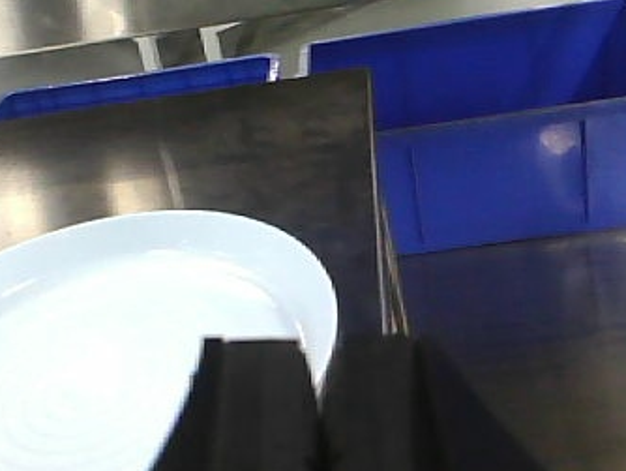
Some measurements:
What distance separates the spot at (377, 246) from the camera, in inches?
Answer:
15.6 in
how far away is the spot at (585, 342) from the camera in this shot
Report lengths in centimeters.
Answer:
97.0 cm
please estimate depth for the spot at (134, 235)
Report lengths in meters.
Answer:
0.407 m
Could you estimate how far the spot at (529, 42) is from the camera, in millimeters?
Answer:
1371 mm
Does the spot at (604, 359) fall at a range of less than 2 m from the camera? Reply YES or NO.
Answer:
YES
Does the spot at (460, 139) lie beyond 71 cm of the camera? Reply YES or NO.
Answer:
YES
